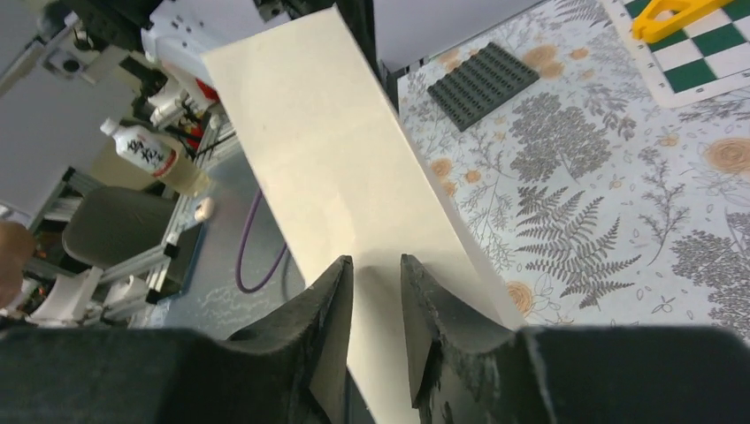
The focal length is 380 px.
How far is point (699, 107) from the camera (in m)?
0.382
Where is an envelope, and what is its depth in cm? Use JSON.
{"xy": [360, 203], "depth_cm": 16.8}
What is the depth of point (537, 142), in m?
0.465
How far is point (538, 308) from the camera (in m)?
0.363
